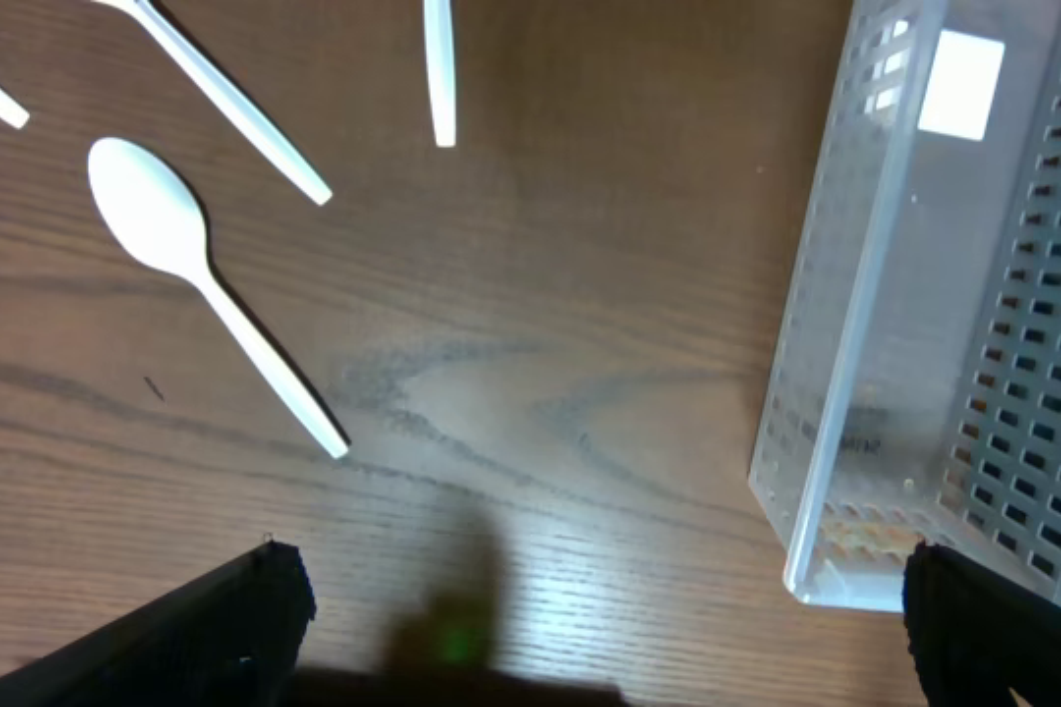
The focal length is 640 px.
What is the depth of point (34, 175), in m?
0.27
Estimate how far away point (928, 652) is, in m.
0.09
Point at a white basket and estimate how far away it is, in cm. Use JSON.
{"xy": [1001, 248], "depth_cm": 31.9}
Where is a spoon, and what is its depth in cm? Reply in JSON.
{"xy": [146, 203], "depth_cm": 27.4}
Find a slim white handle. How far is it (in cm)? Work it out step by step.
Pixel: (293, 393)
Edges: (198, 279), (344, 454)
Apparent span = sqrt((344 - 198)^2 + (454 - 279)^2) = 228 px
Physical span ≈ 10.2 cm
Depth = focal length * physical span / apparent span = 640 * 10.2 / 228 = 28.6 cm
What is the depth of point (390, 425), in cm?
30.7
